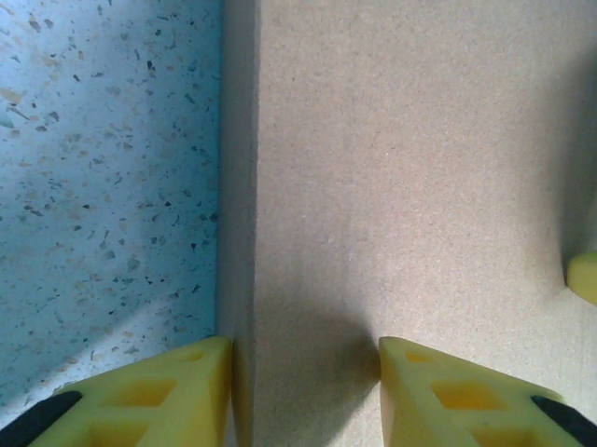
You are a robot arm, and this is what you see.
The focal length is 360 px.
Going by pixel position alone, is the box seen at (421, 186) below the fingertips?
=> Nope
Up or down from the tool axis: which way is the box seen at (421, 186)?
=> up
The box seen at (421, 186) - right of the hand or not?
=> Yep
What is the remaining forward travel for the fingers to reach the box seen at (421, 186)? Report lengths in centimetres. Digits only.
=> 3.0
